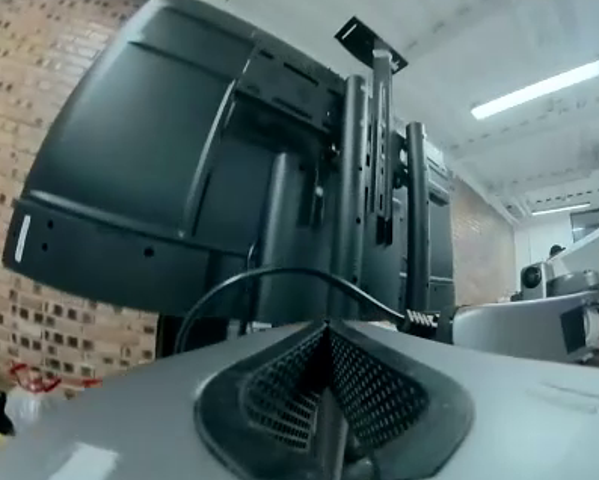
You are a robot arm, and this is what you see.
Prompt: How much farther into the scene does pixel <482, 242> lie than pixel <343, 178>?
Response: around 232.5 cm

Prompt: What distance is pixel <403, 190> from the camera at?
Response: around 54.7 cm

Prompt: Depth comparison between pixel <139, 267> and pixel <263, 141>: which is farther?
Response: pixel <263, 141>

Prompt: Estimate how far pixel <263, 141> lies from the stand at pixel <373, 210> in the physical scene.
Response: around 25.3 cm

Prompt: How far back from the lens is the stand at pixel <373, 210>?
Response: around 42.9 cm

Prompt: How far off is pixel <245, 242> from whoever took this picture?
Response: around 37.9 cm

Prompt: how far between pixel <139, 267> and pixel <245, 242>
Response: around 16.5 cm

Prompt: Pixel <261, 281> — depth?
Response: around 37.3 cm

